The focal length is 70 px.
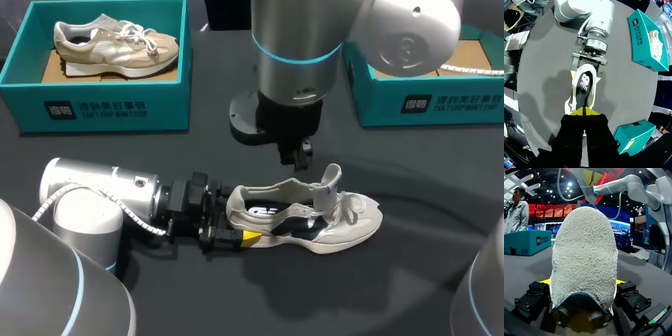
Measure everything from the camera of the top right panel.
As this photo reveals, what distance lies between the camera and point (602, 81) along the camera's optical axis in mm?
339

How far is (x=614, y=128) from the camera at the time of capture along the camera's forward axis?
0.377m

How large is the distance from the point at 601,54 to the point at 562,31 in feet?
0.806

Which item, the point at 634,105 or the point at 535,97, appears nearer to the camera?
the point at 535,97

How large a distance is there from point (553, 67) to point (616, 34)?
0.379 m

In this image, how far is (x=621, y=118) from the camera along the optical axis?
0.378 m

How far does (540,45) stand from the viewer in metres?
0.272

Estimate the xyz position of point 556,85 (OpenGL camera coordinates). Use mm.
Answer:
(-138, -6, -305)

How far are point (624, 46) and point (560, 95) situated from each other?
42.0 cm

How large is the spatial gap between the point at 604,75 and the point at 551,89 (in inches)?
9.81

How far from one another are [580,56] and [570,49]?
0.191 feet

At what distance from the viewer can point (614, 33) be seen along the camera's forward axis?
0.328 m

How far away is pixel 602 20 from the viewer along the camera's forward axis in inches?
7.21

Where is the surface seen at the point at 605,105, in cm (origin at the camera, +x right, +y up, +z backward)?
(9.0, -10.9, -35.2)

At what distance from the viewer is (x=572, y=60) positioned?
0.307 m

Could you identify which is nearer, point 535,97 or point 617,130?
point 535,97

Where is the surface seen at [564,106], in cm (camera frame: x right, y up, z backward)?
(-10.7, -10.7, -31.9)

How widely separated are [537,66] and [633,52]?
0.516 m

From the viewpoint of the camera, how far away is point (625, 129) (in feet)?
1.123

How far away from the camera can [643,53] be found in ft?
0.890
